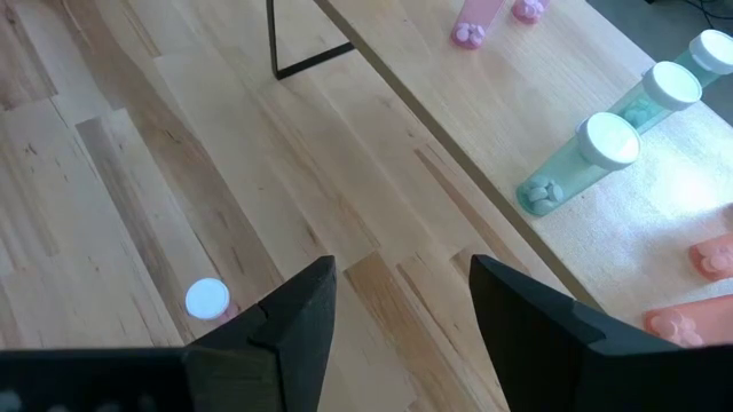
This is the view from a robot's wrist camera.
Going 300 millimeters along the direction the fingers point: short of the pink bottle at (464, 38) still?
(A) No
(B) Yes
A
How far left or right should I steer the arm to line up with the white cap at (607, 133)?
(A) 88 millimeters to the left
(B) 88 millimeters to the right
B
what's the forward distance to the white cap at (607, 133) from the fingertips along the gripper's axis
(A) 36 millimeters
(B) 107 millimeters
(C) 62 millimeters
(D) 20 millimeters
C
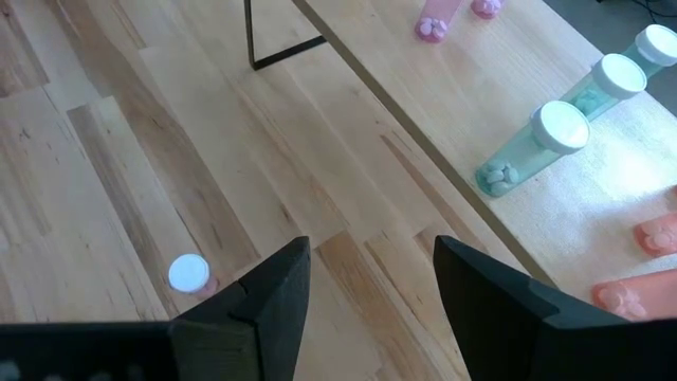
Going 40 millimeters along the direction the fingers point: short of the white cap at (561, 126) still?
(A) Yes
(B) No
A
How far left or right should I steer the arm to line up with the white cap at (561, 126)?
(A) 87 millimeters to the left
(B) 87 millimeters to the right
B
what's the forward distance to the pink bottle at (654, 232) from the fingertips along the gripper's axis
(A) 45 millimeters
(B) 89 millimeters
(C) 175 millimeters
B
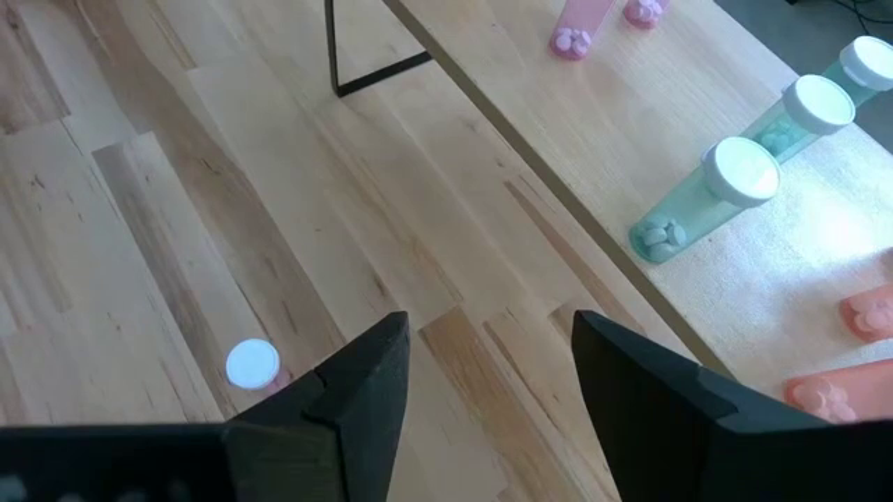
Going 30 millimeters along the direction the fingers point: short of the white cap at (740, 162) still?
(A) No
(B) Yes
B
How far left or right should I steer the arm to line up with the white cap at (740, 162)?
(A) 88 millimeters to the left
(B) 88 millimeters to the right
B
what's the forward distance to the pink bottle at (572, 48) from the fingertips along the gripper's axis
(A) 115 millimeters
(B) 45 millimeters
(C) 72 millimeters
(D) 185 millimeters
D
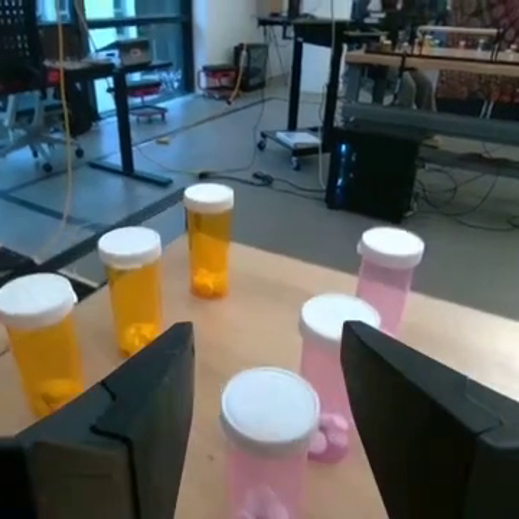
Going 30 millimeters along the direction the fingers point: short of the white cap at (35, 300) still?
(A) No
(B) Yes
B
How far left or right should I steer the arm to line up with the pink medicine bottle at (389, 247)?
(A) 57 millimeters to the right
(B) 57 millimeters to the left
A
what's the forward distance to the pink medicine bottle at (389, 247) from the fingertips along the gripper's axis
(A) 379 millimeters
(B) 95 millimeters
(C) 189 millimeters
(D) 47 millimeters
B
